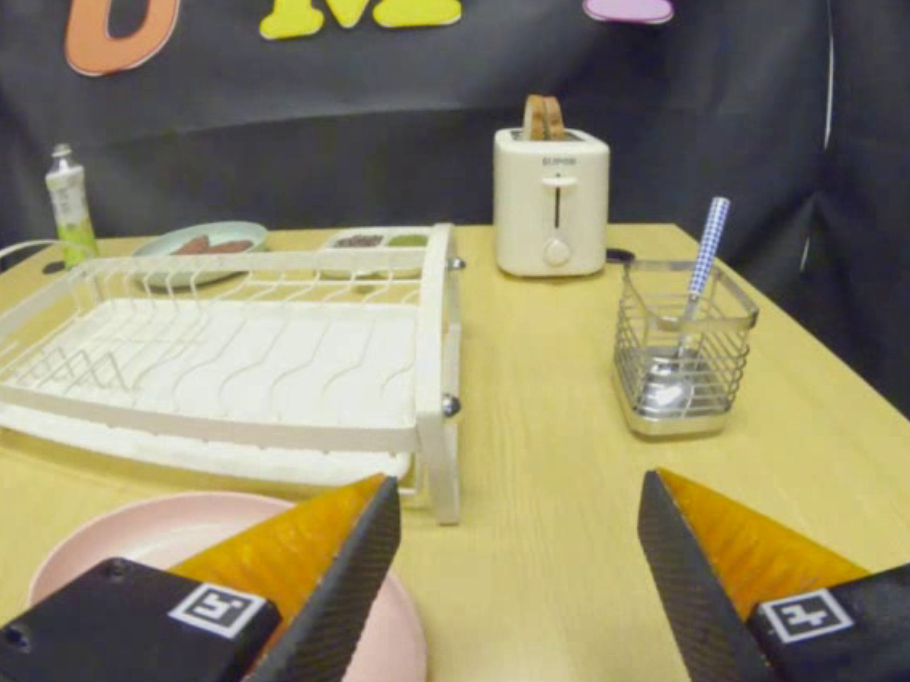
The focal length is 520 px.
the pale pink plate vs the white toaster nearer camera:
The pale pink plate.
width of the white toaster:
12 cm.
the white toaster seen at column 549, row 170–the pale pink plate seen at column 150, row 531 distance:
49 cm.
